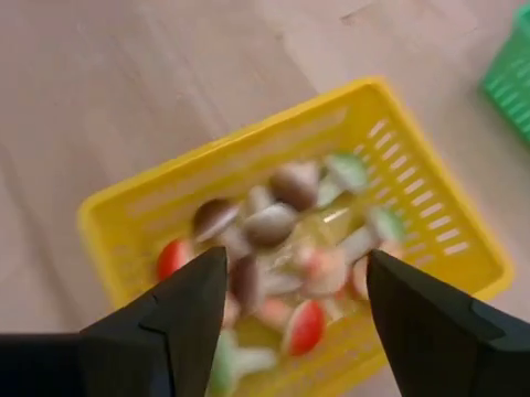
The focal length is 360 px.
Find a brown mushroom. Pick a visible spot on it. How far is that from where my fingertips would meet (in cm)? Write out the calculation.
Where the fingertips would meet: pixel (301, 262), depth ≈ 10.9 cm
Brown mushroom: pixel (216, 229), depth ≈ 17.8 cm
Forward = object depth − fingertip depth = 17.8 − 10.9 = 6.9 cm
Right of the fingertips ≈ -3.5 cm
Down from the fingertips ≈ -0.5 cm
Straight-line distance = √(forward² + right² + down²) = √(6.9² + (-3.5)² + (-0.5)²) = 7.8 cm
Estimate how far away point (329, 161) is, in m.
0.195
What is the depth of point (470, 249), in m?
0.162
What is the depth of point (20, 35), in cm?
23.4
